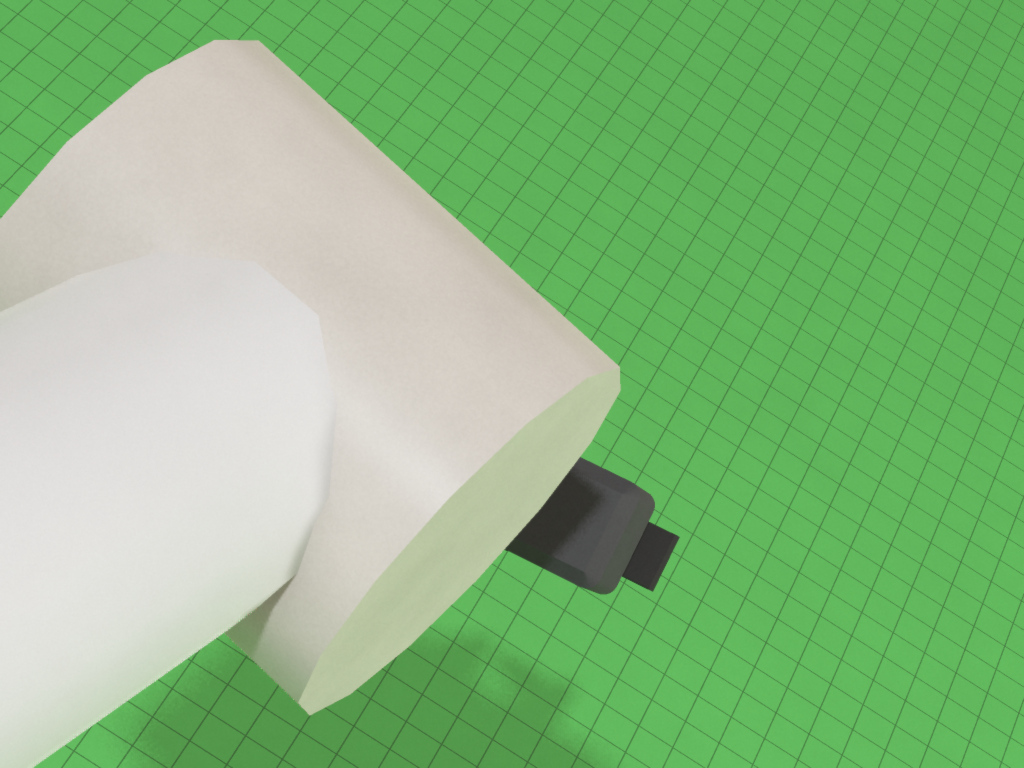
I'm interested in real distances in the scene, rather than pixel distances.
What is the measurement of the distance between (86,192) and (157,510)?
0.090m

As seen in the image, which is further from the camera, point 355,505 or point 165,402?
point 355,505

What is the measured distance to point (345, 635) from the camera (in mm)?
565

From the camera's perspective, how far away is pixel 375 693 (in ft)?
3.885

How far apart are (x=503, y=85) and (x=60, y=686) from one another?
1.021 m

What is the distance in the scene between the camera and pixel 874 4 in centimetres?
166.8

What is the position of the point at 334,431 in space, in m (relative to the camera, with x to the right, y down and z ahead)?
(-0.034, 0.009, 0.552)

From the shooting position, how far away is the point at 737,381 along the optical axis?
1404mm

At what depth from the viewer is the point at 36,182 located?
0.567 meters

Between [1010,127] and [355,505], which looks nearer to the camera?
[355,505]

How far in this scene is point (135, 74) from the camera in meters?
1.367

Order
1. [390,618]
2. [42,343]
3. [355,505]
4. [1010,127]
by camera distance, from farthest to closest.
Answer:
1. [1010,127]
2. [390,618]
3. [355,505]
4. [42,343]

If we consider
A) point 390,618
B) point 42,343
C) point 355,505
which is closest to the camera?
point 42,343

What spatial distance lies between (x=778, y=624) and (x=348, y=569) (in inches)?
30.51

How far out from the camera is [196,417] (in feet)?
1.700

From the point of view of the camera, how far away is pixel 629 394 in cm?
136.5

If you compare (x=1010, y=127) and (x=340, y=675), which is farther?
(x=1010, y=127)

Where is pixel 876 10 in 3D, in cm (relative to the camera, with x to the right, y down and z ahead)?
(20.9, -21.4, 166.5)

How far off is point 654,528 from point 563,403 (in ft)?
0.572

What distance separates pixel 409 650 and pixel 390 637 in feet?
1.980

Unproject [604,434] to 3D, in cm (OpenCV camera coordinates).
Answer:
(4.3, 2.3, 134.1)

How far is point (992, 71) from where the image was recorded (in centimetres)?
167.4
